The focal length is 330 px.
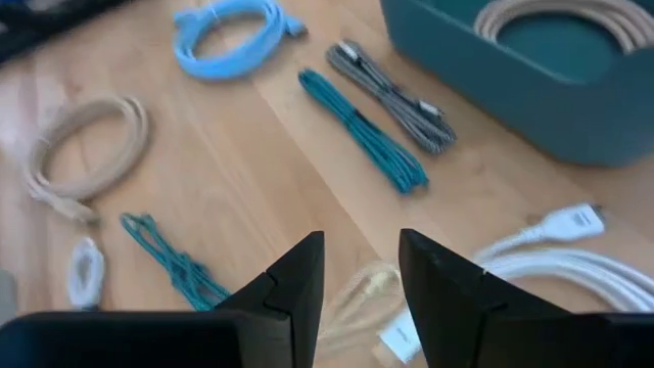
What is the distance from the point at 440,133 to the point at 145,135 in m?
0.281

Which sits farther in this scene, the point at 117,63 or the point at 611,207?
the point at 117,63

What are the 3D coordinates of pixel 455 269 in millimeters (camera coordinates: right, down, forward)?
(29, 19, 75)

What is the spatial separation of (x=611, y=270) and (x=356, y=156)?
18.0 cm

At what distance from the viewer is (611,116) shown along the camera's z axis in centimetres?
18.3

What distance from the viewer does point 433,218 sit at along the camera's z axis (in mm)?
233

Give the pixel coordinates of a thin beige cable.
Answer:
(357, 291)

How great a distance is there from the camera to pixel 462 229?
225 millimetres

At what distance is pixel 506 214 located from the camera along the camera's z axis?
22.4cm

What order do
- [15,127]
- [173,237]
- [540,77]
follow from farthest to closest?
[15,127] > [173,237] > [540,77]

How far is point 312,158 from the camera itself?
0.281m

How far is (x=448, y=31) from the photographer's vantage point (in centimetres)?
23.6

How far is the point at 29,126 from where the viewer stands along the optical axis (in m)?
0.389

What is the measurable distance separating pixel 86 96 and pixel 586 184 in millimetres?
512

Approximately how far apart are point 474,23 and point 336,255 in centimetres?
26.4

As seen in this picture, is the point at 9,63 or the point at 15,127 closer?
the point at 15,127

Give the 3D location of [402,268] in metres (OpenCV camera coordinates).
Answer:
(0.022, 0.025, 0.101)

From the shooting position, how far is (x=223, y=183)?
0.287 metres
